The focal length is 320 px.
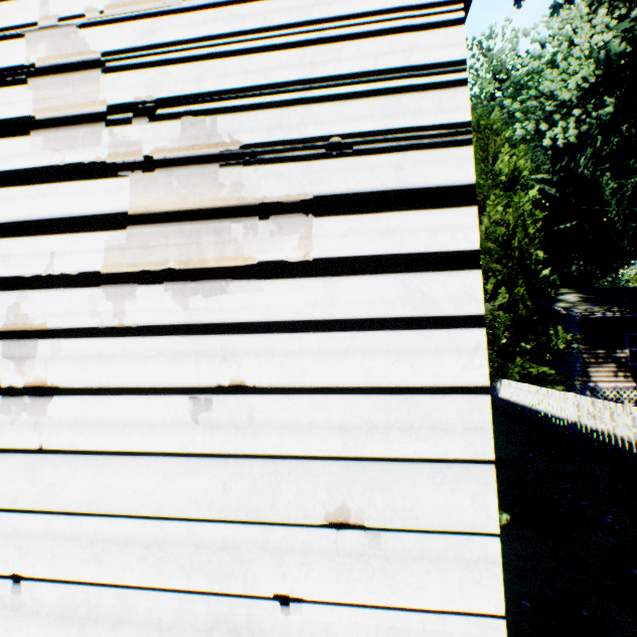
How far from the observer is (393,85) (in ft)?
4.03

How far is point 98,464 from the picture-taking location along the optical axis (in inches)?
48.6

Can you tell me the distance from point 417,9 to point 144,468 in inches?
80.4

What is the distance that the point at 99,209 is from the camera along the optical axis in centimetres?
134

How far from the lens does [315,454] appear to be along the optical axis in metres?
1.14

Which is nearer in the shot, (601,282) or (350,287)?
(350,287)

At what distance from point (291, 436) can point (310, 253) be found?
673mm

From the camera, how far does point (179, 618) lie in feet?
3.74

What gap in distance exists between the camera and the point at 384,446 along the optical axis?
1.11 metres

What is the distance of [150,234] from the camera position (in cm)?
130

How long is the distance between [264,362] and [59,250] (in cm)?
100

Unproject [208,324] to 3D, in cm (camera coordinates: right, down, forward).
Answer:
(-42, 2, 123)

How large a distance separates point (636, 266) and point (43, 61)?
94.0 metres

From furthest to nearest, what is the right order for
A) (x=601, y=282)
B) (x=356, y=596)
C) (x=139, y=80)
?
(x=601, y=282) > (x=139, y=80) > (x=356, y=596)

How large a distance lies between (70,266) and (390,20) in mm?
1613

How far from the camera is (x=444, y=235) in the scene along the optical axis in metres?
1.15

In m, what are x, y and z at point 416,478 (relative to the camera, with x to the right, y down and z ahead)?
(0.33, 0.54, 1.09)

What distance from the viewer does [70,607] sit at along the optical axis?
3.92 ft

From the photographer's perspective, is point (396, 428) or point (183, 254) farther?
point (183, 254)

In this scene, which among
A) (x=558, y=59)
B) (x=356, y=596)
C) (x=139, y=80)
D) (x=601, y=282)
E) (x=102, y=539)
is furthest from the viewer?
(x=601, y=282)

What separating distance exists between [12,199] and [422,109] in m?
1.75

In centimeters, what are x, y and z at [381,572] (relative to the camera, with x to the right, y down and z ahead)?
(21, 85, 107)

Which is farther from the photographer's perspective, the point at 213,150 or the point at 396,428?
the point at 213,150
